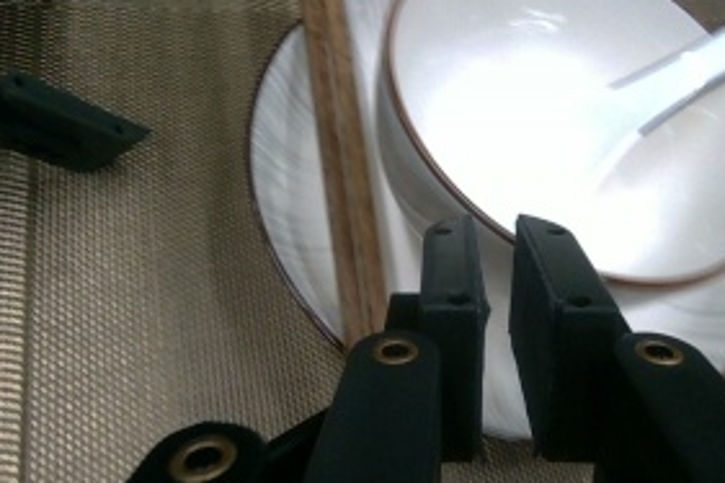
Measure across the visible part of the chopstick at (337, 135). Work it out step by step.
True size ≈ 1.2 cm
Edge pixels: (320, 138), (361, 133)
Size in pixels = √((361 − 320)² + (138 − 133)²) = 41 px
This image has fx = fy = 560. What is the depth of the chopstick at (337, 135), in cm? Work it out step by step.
Distance = focal length × true size ÷ size in pixels = 560 × 1.2 ÷ 41 = 16.4 cm
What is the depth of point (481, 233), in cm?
11.2
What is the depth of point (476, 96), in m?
0.17
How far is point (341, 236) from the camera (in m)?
0.15
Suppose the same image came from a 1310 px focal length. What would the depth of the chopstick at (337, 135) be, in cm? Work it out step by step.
Distance = focal length × true size ÷ size in pixels = 1310 × 1.2 ÷ 41 = 38.3 cm
